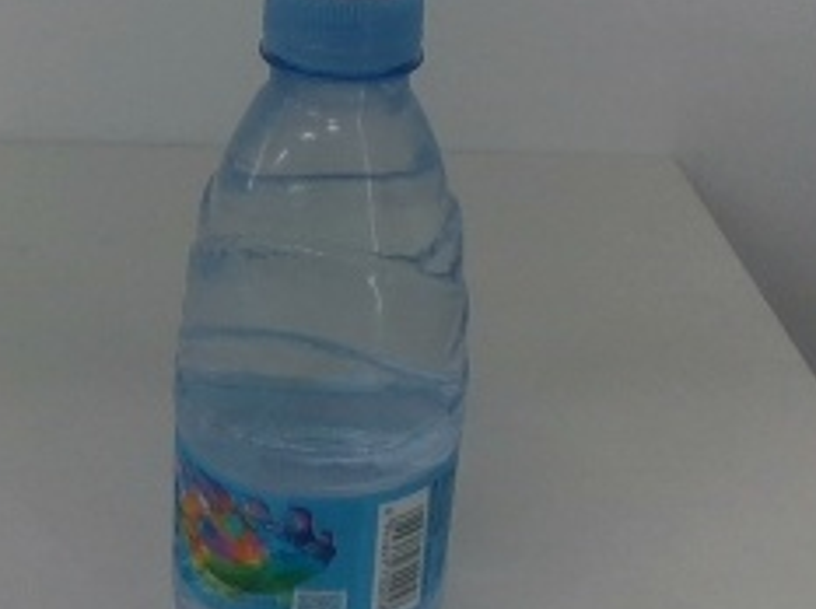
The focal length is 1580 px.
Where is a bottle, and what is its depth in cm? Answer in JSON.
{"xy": [320, 337], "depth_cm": 32.6}
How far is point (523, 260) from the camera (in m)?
0.58
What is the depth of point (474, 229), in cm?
59.8
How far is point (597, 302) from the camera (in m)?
0.55
